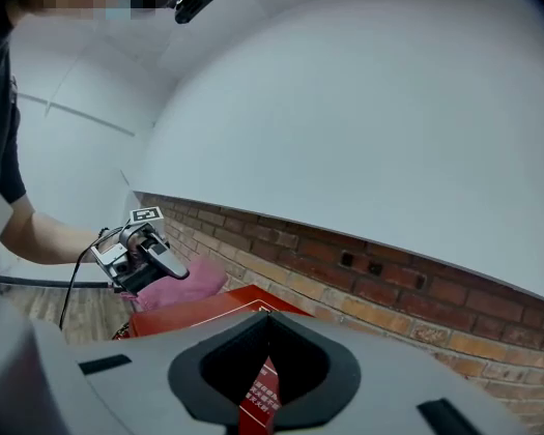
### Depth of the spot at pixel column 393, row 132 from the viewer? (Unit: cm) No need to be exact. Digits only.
26

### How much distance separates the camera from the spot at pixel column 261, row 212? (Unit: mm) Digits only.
397

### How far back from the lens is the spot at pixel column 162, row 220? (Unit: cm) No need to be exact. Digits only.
27

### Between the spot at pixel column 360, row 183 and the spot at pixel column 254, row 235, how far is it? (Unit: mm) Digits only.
400

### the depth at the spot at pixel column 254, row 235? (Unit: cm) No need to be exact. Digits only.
58

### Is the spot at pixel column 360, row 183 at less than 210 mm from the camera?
no

